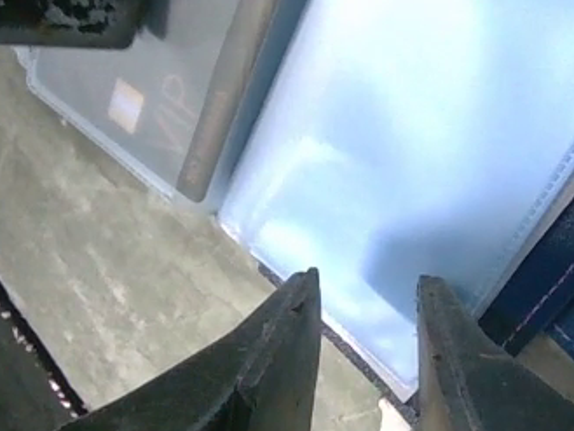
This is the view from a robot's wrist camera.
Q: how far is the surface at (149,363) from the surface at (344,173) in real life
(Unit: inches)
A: ~4.4 inches
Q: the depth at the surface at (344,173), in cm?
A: ~15.0 centimetres
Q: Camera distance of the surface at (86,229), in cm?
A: ~23.5 centimetres
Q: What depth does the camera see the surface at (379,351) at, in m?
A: ~0.161 metres
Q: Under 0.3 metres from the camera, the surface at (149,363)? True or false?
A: true
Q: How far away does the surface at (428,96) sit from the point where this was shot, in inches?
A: ~5.2 inches
